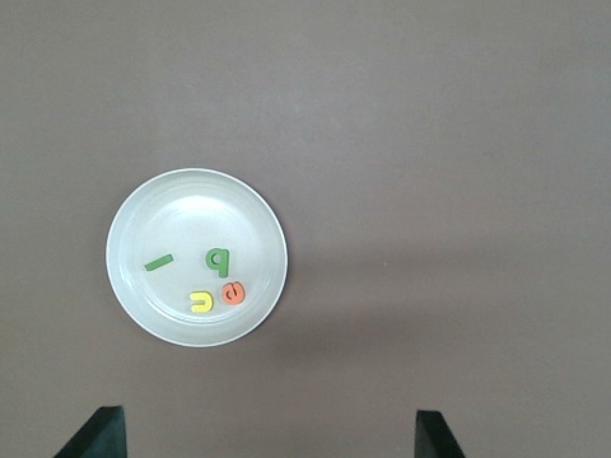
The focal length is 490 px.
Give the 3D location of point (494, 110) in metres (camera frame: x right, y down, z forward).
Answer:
(0.207, -0.131, 0.542)

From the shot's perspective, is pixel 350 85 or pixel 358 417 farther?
pixel 358 417

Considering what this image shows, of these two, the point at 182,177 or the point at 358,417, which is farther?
the point at 358,417

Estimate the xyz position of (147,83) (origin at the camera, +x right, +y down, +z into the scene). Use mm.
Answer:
(-174, -159, 542)

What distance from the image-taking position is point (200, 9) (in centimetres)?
53.4

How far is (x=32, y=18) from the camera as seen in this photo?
1.758ft

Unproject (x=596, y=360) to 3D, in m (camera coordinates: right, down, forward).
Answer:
(0.342, 0.155, 0.570)

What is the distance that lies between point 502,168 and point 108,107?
0.441 metres

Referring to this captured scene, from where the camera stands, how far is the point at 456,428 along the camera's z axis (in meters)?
0.581

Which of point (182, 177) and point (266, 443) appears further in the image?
point (266, 443)

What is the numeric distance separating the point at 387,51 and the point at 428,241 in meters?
0.213

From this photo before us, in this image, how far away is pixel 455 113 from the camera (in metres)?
0.543

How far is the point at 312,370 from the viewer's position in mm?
576

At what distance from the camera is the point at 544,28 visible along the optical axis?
532 mm

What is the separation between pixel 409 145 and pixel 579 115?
0.191 metres

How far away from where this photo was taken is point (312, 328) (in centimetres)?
57.0

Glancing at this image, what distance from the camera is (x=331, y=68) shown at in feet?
1.767

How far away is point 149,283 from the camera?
0.562 meters

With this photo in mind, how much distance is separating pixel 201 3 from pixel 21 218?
315 millimetres

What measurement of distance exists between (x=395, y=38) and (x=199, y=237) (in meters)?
0.306

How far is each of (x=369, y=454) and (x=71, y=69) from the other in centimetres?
56.0
